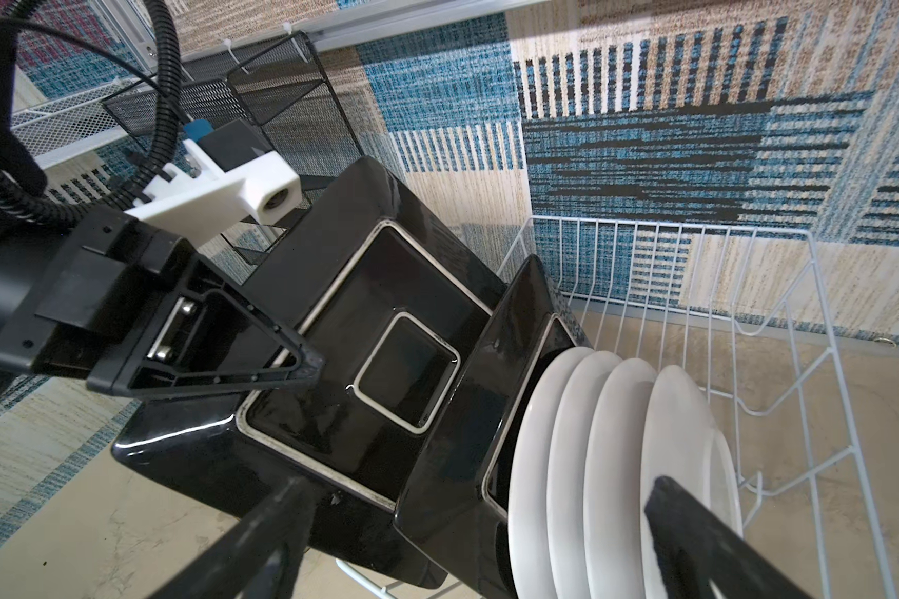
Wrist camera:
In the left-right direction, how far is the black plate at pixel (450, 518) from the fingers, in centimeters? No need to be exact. 2 centimeters left.
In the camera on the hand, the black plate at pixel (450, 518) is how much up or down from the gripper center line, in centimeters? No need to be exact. 11 centimeters down.
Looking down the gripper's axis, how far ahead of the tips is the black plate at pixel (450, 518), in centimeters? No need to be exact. 7 centimeters.
